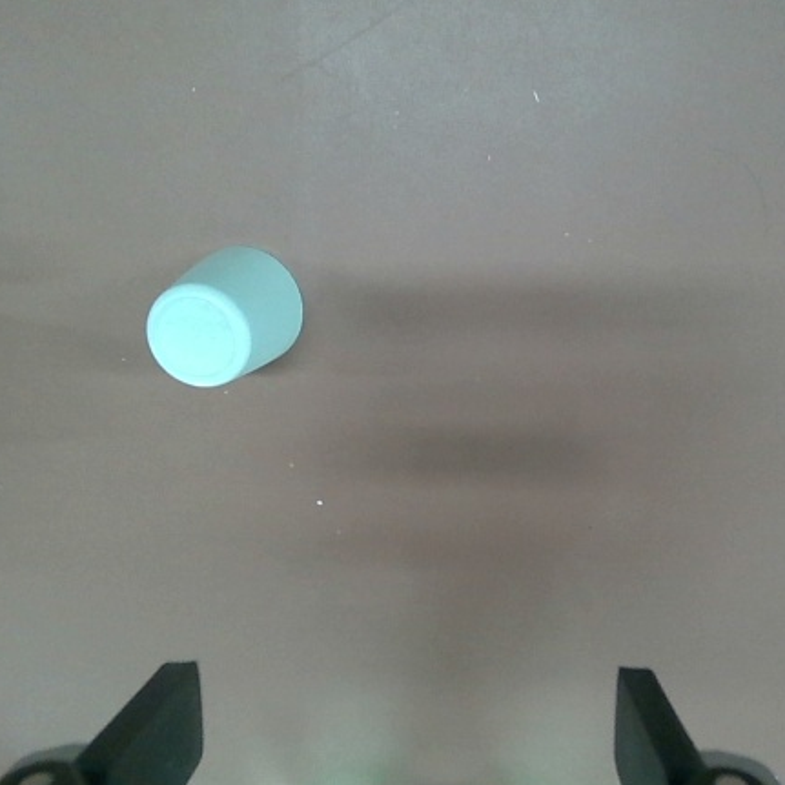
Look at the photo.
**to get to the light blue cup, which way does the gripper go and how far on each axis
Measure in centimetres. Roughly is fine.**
In gripper coordinates, the offset from the fingertips to the light blue cup is 11cm to the left, 9cm up and 22cm forward.

